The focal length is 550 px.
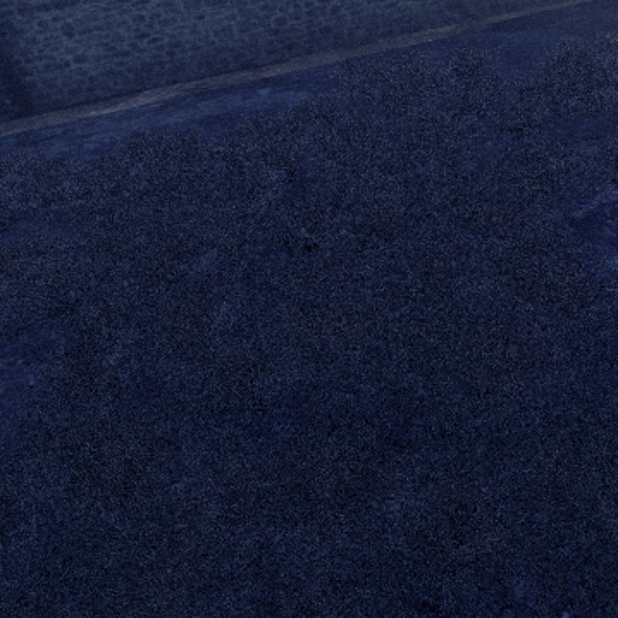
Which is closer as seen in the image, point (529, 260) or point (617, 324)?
point (617, 324)

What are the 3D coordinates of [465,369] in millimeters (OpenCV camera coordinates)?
(1080, 388, 3926)

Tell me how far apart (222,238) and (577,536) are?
3923 millimetres

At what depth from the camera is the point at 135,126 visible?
990 centimetres

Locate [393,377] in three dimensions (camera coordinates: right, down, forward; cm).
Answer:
(56, 44, 381)

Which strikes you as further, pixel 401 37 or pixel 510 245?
pixel 401 37

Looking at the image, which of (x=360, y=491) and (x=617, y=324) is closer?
(x=360, y=491)

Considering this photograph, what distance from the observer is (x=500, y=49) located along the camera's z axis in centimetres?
1009

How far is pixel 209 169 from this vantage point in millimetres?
7312

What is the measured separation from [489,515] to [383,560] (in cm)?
65

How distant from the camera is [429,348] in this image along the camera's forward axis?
4.01m

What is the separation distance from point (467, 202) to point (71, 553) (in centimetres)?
465

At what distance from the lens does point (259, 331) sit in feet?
14.6

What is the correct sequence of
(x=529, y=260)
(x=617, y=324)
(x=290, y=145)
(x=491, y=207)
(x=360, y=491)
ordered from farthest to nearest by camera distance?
(x=290, y=145) → (x=491, y=207) → (x=529, y=260) → (x=617, y=324) → (x=360, y=491)

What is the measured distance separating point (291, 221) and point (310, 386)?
7.02 feet

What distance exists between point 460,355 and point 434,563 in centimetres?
143

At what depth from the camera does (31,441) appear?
4.18 meters

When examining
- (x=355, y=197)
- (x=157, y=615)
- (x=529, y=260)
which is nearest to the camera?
(x=157, y=615)

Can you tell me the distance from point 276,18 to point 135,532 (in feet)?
36.3

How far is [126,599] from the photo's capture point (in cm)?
306

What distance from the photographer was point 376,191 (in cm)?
592

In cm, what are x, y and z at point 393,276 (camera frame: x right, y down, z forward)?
(72, -31, 471)

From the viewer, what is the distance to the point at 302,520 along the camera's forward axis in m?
3.36
